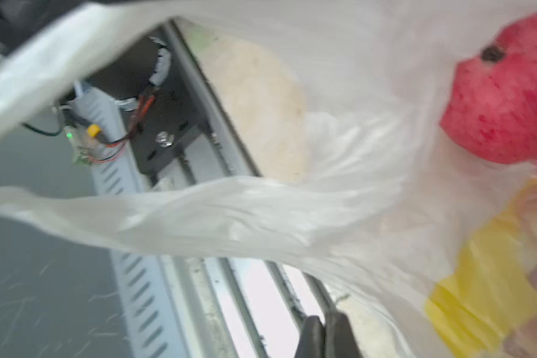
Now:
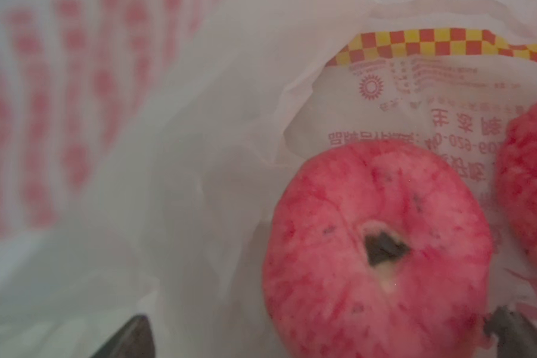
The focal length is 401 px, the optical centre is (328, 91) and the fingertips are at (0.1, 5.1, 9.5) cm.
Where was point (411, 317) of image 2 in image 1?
[493, 82]
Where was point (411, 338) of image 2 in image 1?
[491, 91]
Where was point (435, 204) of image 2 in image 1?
[527, 33]
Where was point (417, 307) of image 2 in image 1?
[498, 78]
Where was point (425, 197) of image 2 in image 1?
[522, 28]
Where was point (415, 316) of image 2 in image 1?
[495, 81]
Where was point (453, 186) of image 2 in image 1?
out of view
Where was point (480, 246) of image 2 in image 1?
out of view
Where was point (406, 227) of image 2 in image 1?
[506, 42]
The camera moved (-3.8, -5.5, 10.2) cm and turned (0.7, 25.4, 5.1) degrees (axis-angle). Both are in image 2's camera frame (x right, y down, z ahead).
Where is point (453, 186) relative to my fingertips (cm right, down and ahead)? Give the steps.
Same point in image 1: out of view, so can't triangulate
Depth ≈ 12.5 cm
Right of the camera ≈ 3.9 cm
Down from the camera ≈ 2.7 cm
From the fingertips = (right, down, depth) − fingertips = (3.9, 2.7, 12.5) − (0.1, 5.1, 9.5) = (3.8, -2.4, 3.0) cm
Between the fingers? no
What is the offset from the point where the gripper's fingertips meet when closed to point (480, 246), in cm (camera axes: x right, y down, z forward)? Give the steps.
Same point in image 1: out of view, so can't triangulate
Depth ≈ 11.8 cm
Right of the camera ≈ 4.5 cm
Down from the camera ≈ 4.3 cm
From the fingertips = (right, down, depth) − fingertips = (4.5, 4.3, 11.8) − (0.1, 5.1, 9.5) = (4.4, -0.8, 2.3) cm
Between the fingers? no
